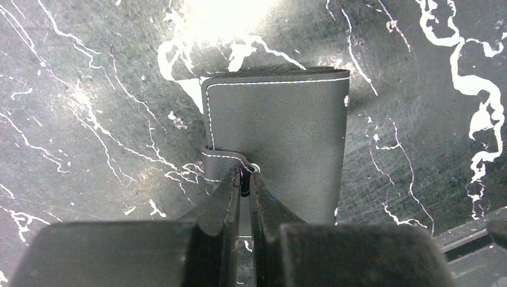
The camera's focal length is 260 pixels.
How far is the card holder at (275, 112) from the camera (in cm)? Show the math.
Actual size ~ 8.0 cm
Edge pixels: (207, 145), (344, 145)
Size in the image = 344 - 207 = 137 px
Distance = focal length * actual size / size in the image = 260 * 8.0 / 137 = 15.2 cm
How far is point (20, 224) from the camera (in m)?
0.173
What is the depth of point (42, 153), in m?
0.157
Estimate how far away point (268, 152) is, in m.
0.149
